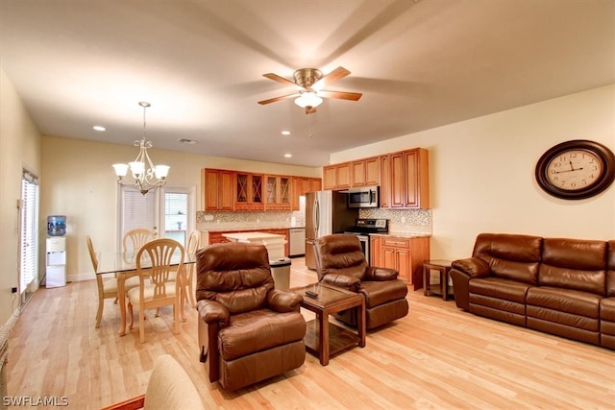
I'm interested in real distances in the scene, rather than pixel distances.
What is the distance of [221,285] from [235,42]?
2.19 m

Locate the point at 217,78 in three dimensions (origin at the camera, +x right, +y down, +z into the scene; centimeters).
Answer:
(-97, -137, 305)

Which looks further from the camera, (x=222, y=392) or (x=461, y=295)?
(x=461, y=295)

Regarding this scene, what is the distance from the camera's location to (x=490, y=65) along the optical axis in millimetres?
2869

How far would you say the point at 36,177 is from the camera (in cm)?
473

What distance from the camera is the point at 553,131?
379cm

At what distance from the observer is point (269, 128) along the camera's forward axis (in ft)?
16.0

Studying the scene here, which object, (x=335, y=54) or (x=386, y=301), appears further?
(x=386, y=301)

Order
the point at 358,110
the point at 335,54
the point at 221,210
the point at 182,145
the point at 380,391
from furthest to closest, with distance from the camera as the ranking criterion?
the point at 221,210 > the point at 182,145 > the point at 358,110 > the point at 335,54 > the point at 380,391

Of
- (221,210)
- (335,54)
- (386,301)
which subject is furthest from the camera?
(221,210)

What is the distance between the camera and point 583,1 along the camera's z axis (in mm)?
2014

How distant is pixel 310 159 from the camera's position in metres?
7.99

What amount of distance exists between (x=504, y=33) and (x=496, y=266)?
9.59 feet

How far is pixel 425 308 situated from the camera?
3971 mm

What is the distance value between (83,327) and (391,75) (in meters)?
4.57

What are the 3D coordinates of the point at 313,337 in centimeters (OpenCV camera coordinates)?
(7, 140, 299)

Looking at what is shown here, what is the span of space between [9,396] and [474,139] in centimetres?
597

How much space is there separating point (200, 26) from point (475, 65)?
262cm

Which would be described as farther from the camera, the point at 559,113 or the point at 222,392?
the point at 559,113

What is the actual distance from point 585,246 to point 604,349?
1.13 m

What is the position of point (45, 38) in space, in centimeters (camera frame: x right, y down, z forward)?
(-216, -137, 234)

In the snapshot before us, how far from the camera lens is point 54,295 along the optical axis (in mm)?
4648

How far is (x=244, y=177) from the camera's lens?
24.8 ft
